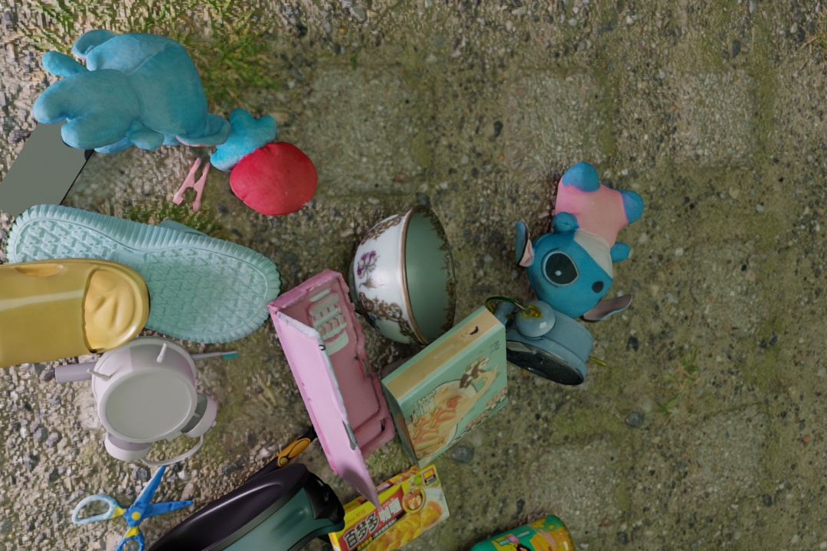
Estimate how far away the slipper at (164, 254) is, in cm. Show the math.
Opposite edges: (11, 226), (268, 317)
Real size across the line of sight ≈ 28.6 cm
Size in the image = sqrt((268 - 11)^2 + (317 - 226)^2) = 273 px
Focal length ≈ 700 px
Distance from the camera = focal length * real size / size in the image = 700 * 28.6 / 273 = 73.3 cm
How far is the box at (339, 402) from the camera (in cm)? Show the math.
Opposite edges: (302, 282), (378, 507)
Real size across the line of sight ≈ 25.6 cm
Size in the image = sqrt((378 - 302)^2 + (507 - 282)^2) = 237 px
Distance from the camera = focal length * real size / size in the image = 700 * 25.6 / 237 = 75.6 cm
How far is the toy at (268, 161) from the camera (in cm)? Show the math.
Opposite edges: (230, 112), (309, 201)
Real size across the line of sight ≈ 13.0 cm
Size in the image = sqrt((309 - 230)^2 + (201 - 112)^2) = 119 px
Distance from the camera = focal length * real size / size in the image = 700 * 13.0 / 119 = 76.5 cm
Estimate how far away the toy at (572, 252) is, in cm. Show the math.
Opposite edges: (585, 162), (586, 321)
Real size across the line of sight ≈ 20.1 cm
Size in the image = sqrt((586 - 585)^2 + (321 - 162)^2) = 159 px
Distance from the camera = focal length * real size / size in the image = 700 * 20.1 / 159 = 88.5 cm
